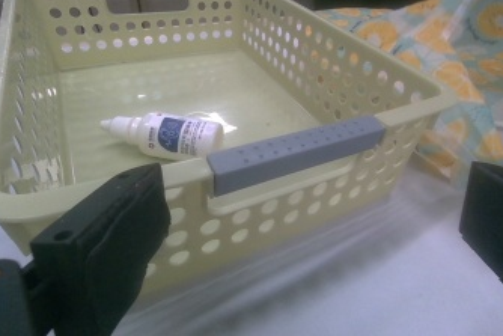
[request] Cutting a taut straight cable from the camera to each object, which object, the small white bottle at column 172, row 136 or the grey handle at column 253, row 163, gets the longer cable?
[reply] the small white bottle
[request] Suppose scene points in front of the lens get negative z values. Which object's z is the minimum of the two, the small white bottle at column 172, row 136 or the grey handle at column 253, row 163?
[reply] the small white bottle
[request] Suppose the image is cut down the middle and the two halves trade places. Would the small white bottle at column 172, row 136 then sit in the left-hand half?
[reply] no
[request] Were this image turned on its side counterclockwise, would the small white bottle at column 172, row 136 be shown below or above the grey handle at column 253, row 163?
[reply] below
